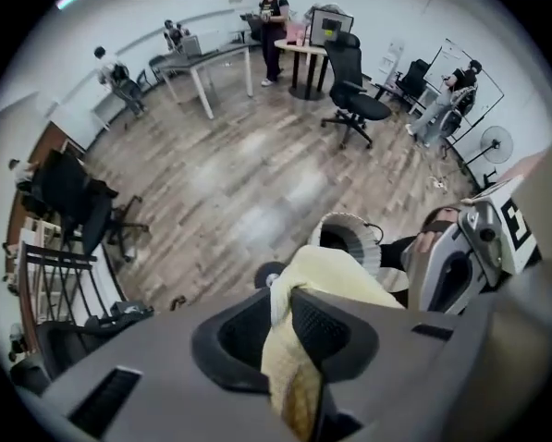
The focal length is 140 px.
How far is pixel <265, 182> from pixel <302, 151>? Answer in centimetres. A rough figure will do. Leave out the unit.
53
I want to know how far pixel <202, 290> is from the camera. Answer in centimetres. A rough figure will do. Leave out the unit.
95
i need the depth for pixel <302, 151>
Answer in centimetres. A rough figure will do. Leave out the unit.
131
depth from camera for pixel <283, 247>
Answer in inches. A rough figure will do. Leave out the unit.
41
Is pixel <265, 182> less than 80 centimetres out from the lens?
No
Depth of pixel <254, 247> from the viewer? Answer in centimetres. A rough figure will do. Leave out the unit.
105
